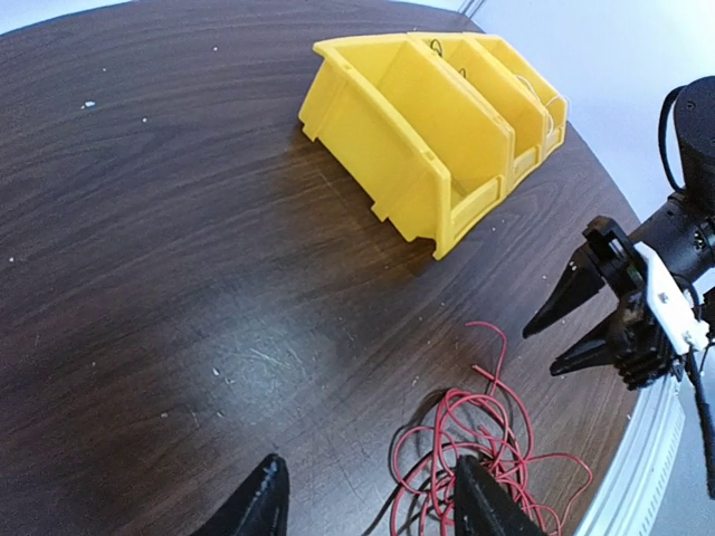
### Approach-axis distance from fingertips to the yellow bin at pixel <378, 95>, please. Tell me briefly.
Roughly 0.199 meters ahead of the tips.

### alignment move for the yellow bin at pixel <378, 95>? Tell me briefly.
About 0.004 meters right and 0.104 meters up.

